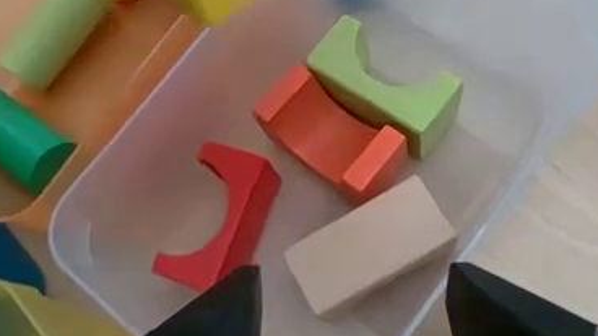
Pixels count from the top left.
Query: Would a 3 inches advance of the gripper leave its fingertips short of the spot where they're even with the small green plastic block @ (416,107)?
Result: Yep.
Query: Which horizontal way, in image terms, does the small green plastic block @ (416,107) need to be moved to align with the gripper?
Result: left
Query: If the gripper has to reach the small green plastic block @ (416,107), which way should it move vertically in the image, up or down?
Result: up
